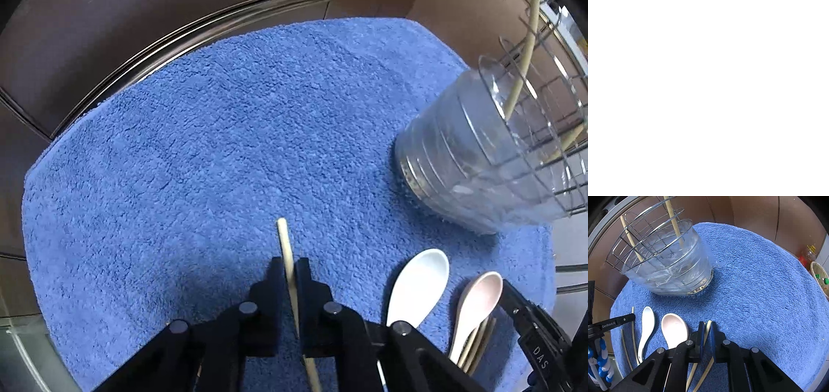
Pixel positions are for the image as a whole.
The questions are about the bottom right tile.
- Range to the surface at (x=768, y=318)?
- approx. 10.9 centimeters
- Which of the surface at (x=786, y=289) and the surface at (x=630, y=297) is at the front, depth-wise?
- the surface at (x=786, y=289)
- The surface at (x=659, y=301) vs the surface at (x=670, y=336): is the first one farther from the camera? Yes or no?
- yes
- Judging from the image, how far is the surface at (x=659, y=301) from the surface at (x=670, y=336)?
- approx. 8.4 centimeters
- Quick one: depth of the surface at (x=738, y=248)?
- approx. 16.7 centimeters
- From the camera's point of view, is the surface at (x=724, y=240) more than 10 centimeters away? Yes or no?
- yes
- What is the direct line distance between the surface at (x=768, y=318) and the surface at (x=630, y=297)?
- approx. 35.7 centimeters
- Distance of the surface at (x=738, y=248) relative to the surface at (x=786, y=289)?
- approx. 12.7 centimeters
